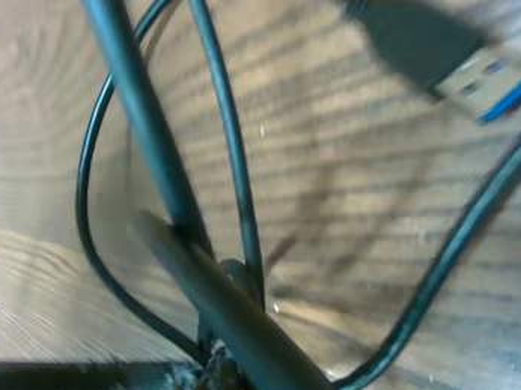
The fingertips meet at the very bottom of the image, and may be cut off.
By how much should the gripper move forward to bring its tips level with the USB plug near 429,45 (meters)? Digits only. 0.046
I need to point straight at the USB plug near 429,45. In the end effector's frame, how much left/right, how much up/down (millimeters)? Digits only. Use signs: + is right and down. 38, -56
